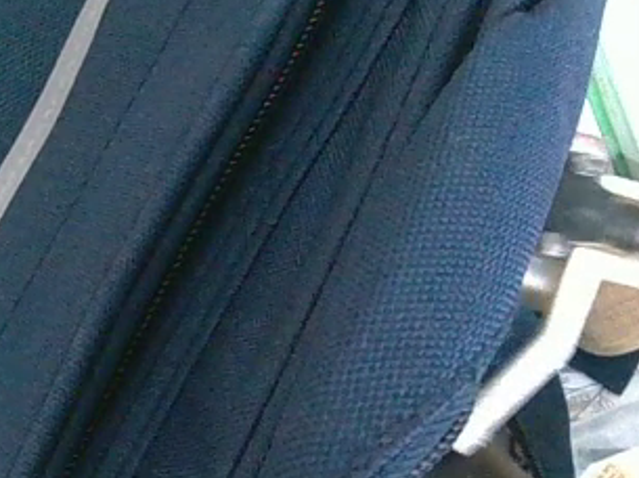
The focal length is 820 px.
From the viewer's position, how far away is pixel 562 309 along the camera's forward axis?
0.174 meters

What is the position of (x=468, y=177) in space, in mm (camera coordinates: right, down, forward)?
(17, -7, 98)

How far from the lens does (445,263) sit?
92 mm

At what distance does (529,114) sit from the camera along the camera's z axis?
0.346 ft

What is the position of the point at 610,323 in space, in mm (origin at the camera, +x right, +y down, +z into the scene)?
(117, 35, 340)

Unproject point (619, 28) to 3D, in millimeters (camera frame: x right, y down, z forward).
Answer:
(140, -98, 406)

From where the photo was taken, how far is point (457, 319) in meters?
0.087

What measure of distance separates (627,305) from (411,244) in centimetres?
27.1

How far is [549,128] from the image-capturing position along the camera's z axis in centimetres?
10.5

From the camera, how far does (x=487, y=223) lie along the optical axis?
95 millimetres

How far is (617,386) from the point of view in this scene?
0.364 m

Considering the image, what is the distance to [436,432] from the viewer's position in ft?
0.265

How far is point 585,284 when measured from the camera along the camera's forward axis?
0.578ft
